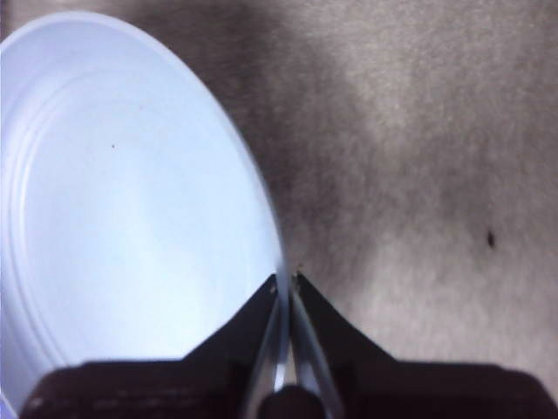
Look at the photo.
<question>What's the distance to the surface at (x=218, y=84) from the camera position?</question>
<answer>About 183 millimetres</answer>
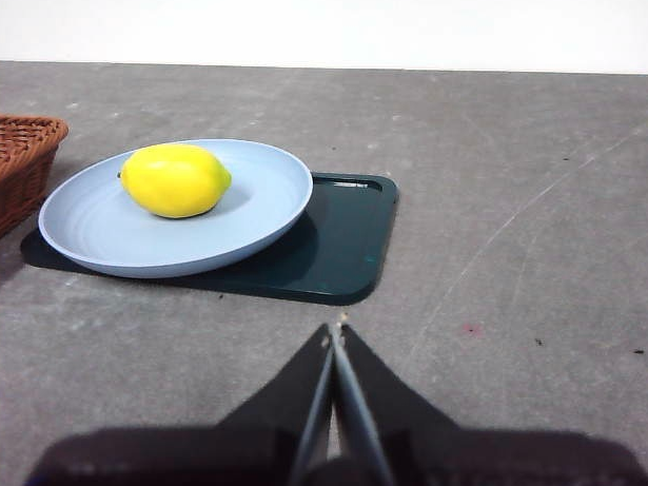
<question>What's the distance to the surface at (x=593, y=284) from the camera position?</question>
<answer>About 303 millimetres</answer>
